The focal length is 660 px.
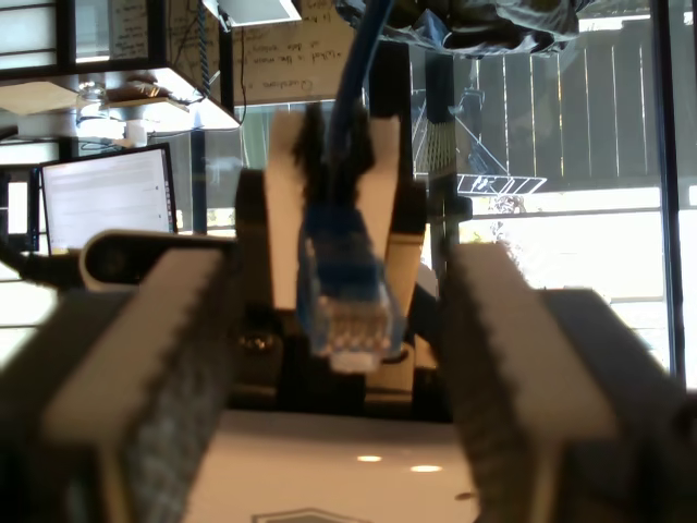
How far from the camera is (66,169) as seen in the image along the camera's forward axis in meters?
2.136

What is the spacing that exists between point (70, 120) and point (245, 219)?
212.5 centimetres

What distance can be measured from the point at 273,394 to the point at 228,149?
259.1 centimetres

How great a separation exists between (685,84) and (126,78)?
209.4cm

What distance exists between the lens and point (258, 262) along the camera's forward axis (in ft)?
0.432

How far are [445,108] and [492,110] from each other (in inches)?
13.62

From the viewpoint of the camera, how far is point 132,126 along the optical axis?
203.2cm

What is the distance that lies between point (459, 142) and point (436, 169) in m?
0.270

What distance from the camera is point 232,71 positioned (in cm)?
220.0

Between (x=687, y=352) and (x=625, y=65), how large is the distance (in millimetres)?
1196

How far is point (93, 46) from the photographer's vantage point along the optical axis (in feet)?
7.930

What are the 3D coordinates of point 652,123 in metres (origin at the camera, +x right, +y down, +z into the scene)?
(1.274, -0.590, 2.778)

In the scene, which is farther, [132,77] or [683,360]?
[683,360]

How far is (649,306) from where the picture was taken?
9.426ft

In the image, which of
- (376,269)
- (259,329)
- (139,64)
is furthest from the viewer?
(139,64)

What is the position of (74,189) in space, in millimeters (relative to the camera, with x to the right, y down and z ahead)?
(-863, -244, 2126)

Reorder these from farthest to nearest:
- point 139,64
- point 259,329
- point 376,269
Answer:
point 139,64
point 259,329
point 376,269

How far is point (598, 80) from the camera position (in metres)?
2.796

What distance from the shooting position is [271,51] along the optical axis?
234.9cm

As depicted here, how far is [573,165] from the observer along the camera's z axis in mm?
2876

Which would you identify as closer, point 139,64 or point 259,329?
point 259,329

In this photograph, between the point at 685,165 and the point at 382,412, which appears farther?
the point at 685,165

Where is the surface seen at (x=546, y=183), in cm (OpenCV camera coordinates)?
(87.4, -35.9, 290.6)
